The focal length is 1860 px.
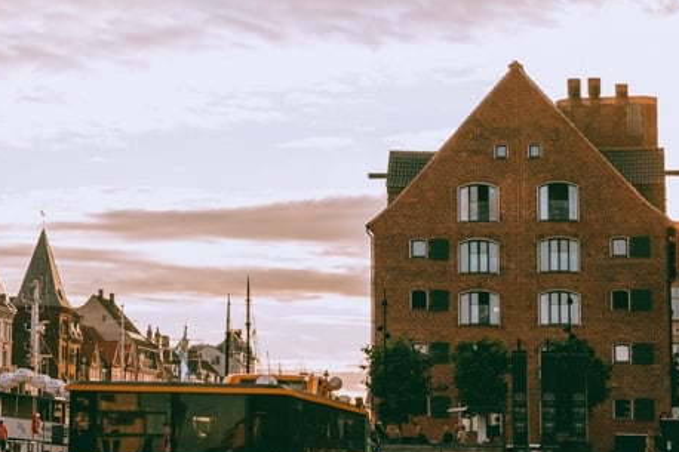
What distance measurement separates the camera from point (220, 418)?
5002 centimetres

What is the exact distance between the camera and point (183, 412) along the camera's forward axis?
49.9 meters

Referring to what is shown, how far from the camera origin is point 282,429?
167ft

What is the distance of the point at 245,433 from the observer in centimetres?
5025

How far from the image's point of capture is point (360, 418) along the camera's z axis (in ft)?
203

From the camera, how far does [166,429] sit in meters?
49.8

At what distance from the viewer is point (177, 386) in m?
49.5

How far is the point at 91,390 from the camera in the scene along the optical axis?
50.2m

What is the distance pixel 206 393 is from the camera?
165 ft
